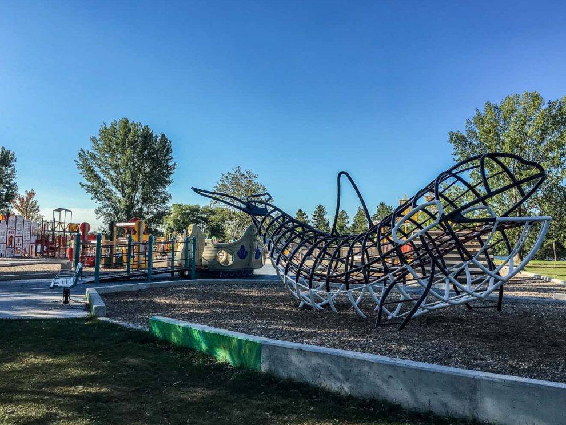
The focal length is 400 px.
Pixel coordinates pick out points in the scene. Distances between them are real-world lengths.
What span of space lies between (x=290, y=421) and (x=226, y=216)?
3739 centimetres

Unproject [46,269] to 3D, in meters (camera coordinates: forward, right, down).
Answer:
(17.83, -10.43, 2.50)

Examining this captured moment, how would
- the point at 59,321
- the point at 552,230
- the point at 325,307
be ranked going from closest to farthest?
the point at 59,321, the point at 325,307, the point at 552,230

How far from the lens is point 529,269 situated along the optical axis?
23234mm

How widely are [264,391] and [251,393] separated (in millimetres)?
113

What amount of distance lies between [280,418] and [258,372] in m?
0.98

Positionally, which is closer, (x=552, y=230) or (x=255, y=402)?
(x=255, y=402)

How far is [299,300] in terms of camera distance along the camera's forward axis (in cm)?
840

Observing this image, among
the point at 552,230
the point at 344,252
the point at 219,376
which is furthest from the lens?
the point at 552,230

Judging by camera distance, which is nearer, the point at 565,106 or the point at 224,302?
the point at 224,302

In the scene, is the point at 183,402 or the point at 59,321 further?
the point at 59,321

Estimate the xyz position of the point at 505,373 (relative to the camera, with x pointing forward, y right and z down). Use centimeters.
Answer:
(367, 201, 146)

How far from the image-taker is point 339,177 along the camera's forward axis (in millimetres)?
6792

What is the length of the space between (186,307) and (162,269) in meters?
8.59

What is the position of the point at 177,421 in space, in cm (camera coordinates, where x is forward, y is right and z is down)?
(287, -75, 148)

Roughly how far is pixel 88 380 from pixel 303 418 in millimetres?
2011

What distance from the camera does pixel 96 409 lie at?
304 centimetres

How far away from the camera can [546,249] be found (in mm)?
53321

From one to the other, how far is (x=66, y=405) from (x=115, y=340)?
2.05 metres

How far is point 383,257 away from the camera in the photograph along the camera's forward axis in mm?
5211

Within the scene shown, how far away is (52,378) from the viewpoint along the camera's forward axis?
3671 millimetres

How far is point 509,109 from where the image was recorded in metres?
24.4

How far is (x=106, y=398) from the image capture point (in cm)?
323
